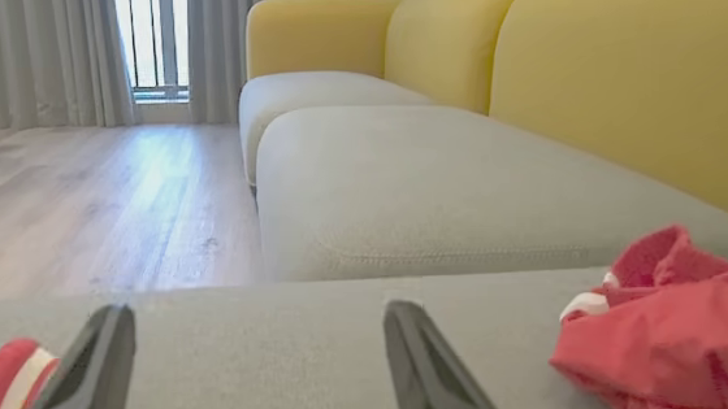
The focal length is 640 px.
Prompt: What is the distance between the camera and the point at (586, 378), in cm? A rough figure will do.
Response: 33 cm

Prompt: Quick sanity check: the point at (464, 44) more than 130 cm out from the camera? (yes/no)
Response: yes

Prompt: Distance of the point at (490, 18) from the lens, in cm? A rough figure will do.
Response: 183 cm

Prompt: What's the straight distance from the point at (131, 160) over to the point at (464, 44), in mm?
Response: 1569 mm

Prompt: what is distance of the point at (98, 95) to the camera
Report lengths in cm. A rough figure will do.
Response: 361 cm

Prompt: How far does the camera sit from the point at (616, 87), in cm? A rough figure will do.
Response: 123 cm

